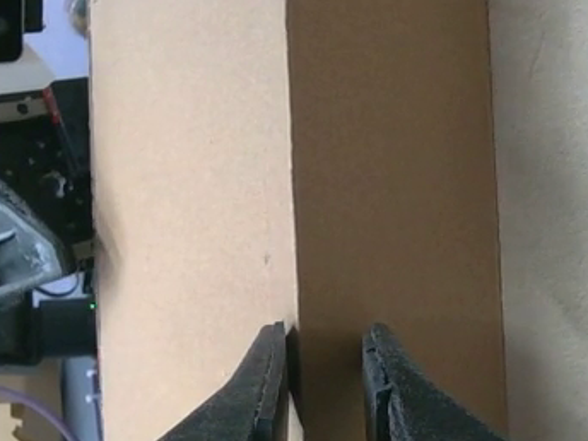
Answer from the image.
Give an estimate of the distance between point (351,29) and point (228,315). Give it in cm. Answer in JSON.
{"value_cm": 7.8}
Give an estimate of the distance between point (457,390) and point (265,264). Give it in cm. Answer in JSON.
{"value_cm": 5.7}
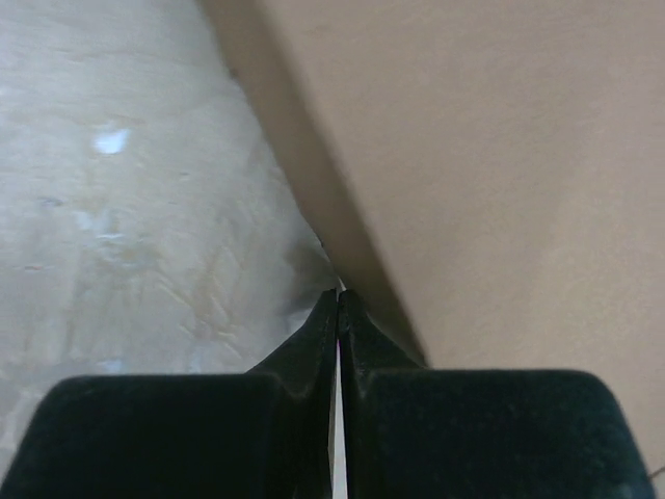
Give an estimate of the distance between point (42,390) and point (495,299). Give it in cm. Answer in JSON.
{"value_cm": 14.6}
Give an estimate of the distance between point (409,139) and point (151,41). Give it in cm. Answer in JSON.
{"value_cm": 8.4}
